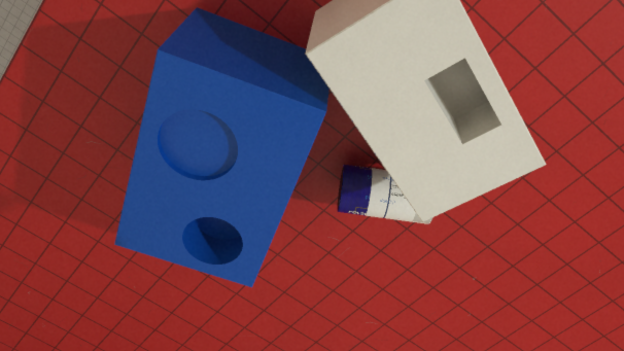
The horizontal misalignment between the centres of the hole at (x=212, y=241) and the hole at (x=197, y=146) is 0.052 m.
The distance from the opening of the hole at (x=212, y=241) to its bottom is 0.019 m.
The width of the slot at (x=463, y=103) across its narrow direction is 0.017 m.
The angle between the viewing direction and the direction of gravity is 32°.
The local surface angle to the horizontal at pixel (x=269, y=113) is 0°.
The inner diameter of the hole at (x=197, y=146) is 0.034 m.
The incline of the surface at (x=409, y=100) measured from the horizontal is 0°.
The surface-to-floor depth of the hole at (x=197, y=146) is 0.003 m.
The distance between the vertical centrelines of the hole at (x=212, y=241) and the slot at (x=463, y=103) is 0.131 m.
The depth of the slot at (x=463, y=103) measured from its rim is 0.023 m.
